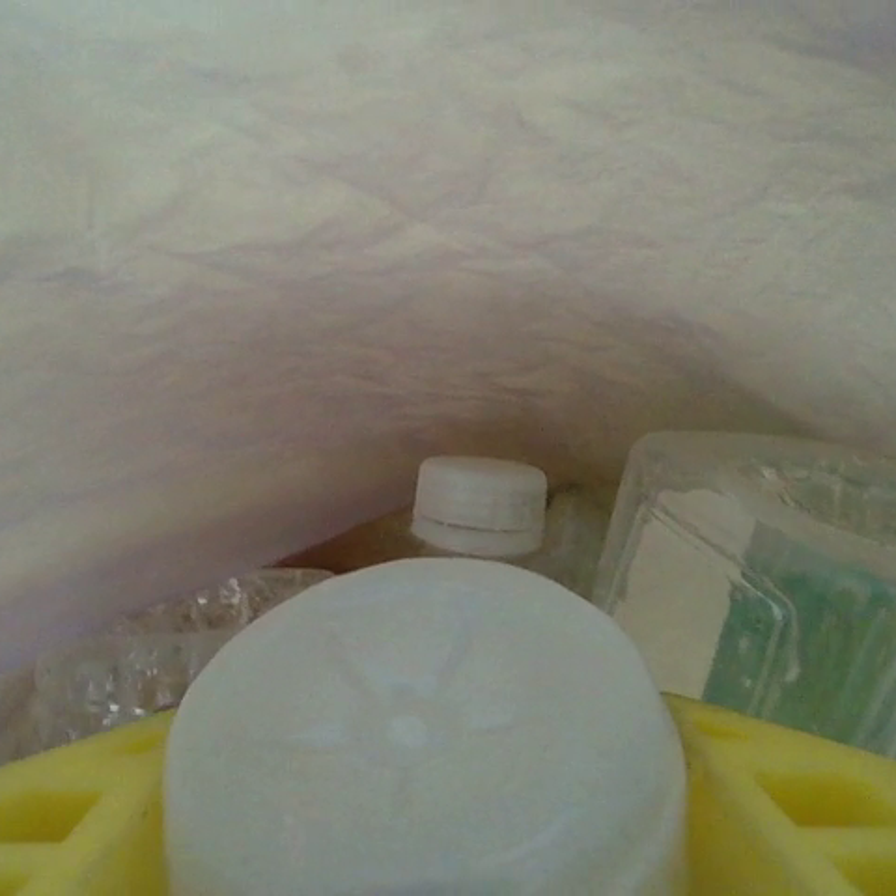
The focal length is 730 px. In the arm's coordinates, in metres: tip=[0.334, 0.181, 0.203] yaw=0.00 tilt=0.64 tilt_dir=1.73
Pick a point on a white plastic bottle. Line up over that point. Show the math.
White plastic bottle: pixel (424, 728)
Where the gripper would land: (427, 734)
Error right in the picture ~ 0.002 m
Error up in the picture ~ 0.005 m
Picture right, in the arm's axes = (cos(yaw), sin(yaw)) = (cos(0.00), sin(0.00)) = (1.000, 0.000)
Picture up, in the arm's axes = (-sin(yaw), cos(yaw)) = (0.000, 1.000)
Move = error right * picture right + error up * picture up = 0.002 * (1.000, 0.000) + 0.005 * (0.000, 1.000) = (0.002, 0.005) m
New position = tip + move = (0.334, 0.181) + (0.002, 0.005) = (0.336, 0.186) m
Distance to move = sqrt(0.002**2 + 0.005**2) = 0.005 m
Lined up already (within 0.02 m)? 0.005 < 0.02, so yes
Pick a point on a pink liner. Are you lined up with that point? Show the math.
Pink liner: pixel (279, 279)
Where the gripper would land: (427, 734)
Error right in the picture ~ -0.015 m
Error up in the picture ~ 0.055 m
Picture right, in the arm's axes = (cos(yaw), sin(yaw)) = (cos(0.00), sin(0.00)) = (1.000, 0.000)
Picture up, in the arm's axes = (-sin(yaw), cos(yaw)) = (0.000, 1.000)
Move = error right * picture right + error up * picture up = -0.015 * (1.000, 0.000) + 0.055 * (0.000, 1.000) = (-0.015, 0.055) m
New position = tip + move = (0.334, 0.181) + (-0.015, 0.055) = (0.319, 0.236) m
Distance to move = sqrt((-0.015)**2 + 0.055**2) = 0.057 m
Lined up (within 0.02 m)? 0.057 >= 0.02, so no
